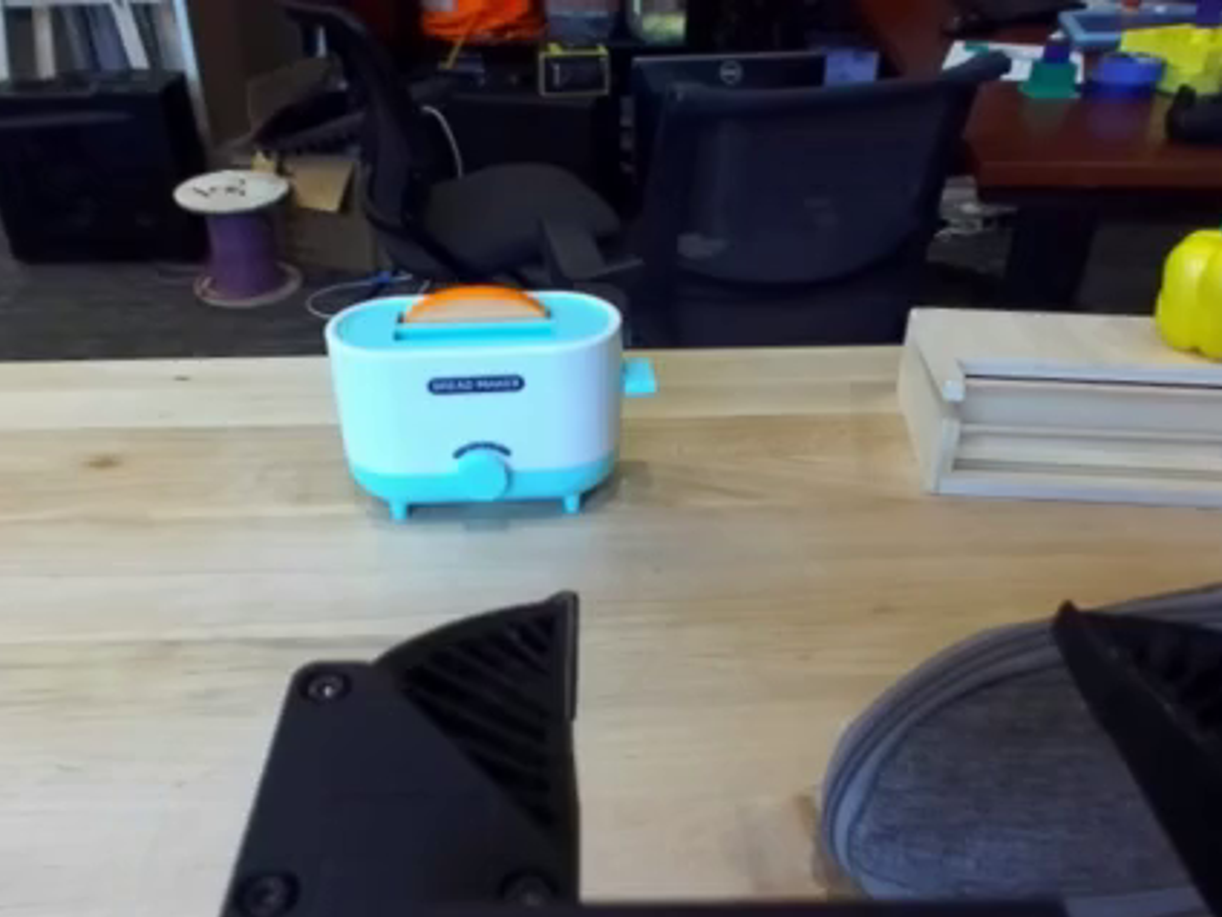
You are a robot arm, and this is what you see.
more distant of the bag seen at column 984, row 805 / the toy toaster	the toy toaster
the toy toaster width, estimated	13.2 cm
